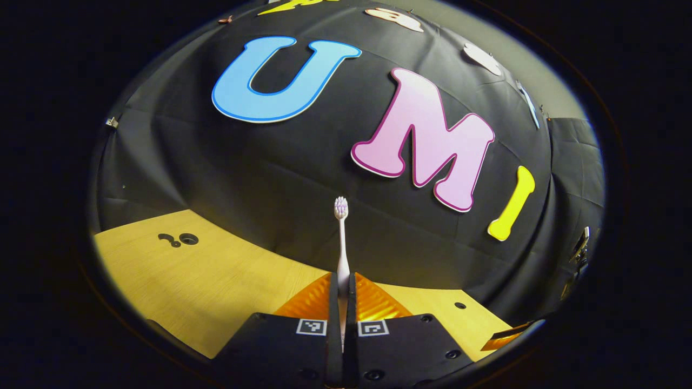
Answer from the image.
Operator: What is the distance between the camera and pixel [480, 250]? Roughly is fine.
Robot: 40 cm
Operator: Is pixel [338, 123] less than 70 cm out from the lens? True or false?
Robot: true
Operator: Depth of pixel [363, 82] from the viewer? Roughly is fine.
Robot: 28 cm
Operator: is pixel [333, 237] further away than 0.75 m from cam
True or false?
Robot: false
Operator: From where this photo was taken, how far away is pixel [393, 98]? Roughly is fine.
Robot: 29 cm
